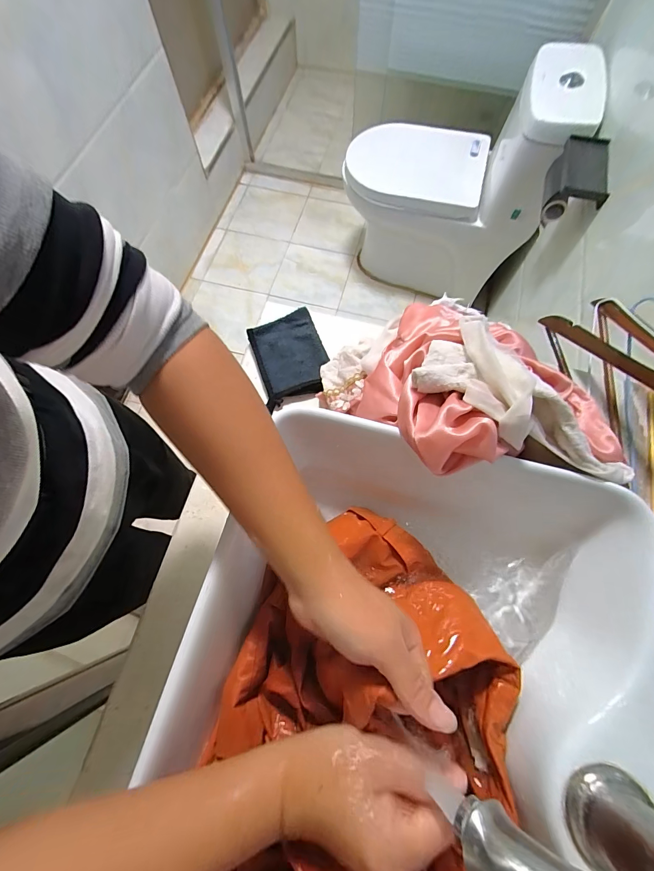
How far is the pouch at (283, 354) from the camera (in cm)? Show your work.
Edges: (283, 316), (315, 394)
True size ≈ 11.8 cm
Size in the image = √((315 - 283)² + (394 - 316)²) = 84 px
Focal length ≈ 350 px
Depth = focal length × true size / size in the image = 350 × 11.8 / 84 = 49.2 cm
